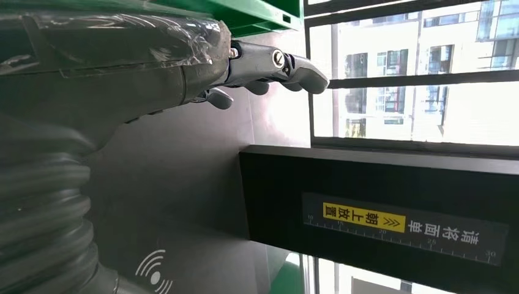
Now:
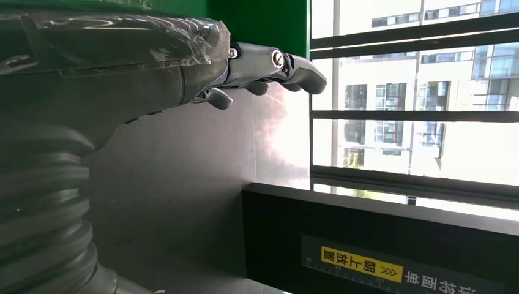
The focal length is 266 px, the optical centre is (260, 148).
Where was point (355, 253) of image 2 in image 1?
[358, 206]
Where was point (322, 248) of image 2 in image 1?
[323, 205]
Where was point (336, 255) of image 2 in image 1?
[338, 210]
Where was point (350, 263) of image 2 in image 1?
[352, 217]
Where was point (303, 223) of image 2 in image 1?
[303, 181]
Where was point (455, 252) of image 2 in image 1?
[459, 197]
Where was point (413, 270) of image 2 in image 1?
[416, 219]
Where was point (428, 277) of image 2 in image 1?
[431, 225]
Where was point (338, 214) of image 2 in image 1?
[338, 168]
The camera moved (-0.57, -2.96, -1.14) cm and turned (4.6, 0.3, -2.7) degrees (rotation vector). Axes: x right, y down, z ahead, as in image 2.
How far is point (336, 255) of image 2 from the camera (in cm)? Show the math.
Match in image 1: (338, 210)
Lens distortion: small
Corrected for the turn = (338, 210) rotated by (-4.6, -0.3, 2.7) degrees = (335, 237)
Parallax in y = 237 - 255 = -18 px
Pixels from centre = 237 - 148 = 89 px
Depth = (focal length * move down - pixels from centre * move ahead) / parallax = (266 * (-2.96) - 89 * (-1.14)) / (-18) = (-787.36 - (-101.46)) / (-18) = -685.9 / (-18) = 38.1 cm
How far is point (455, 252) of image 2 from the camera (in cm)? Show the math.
Match in image 1: (459, 197)
Lens distortion: small
Corrected for the turn = (459, 197) rotated by (-4.6, -0.3, 2.7) degrees = (458, 229)
Parallax in y = 229 - 252 = -23 px
Pixels from centre = 229 - 148 = 81 px
Depth = (focal length * move down - pixels from centre * move ahead) / parallax = (266 * (-2.96) - 81 * (-1.14)) / (-23) = (-787.36 - (-92.34)) / (-23) = -695.02 / (-23) = 30.2 cm
